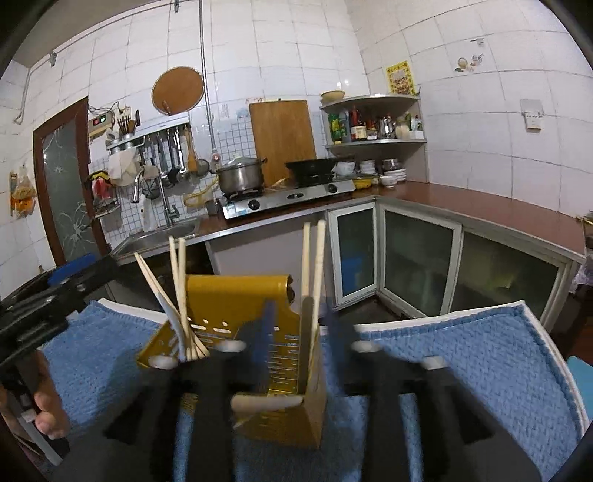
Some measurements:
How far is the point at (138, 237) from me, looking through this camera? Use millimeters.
1170 mm
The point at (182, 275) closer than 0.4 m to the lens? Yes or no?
Yes
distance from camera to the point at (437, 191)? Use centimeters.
111.5 cm
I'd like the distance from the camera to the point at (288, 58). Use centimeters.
130.6 cm
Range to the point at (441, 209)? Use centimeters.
79.7 cm
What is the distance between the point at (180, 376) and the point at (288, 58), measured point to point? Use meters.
1.905 m
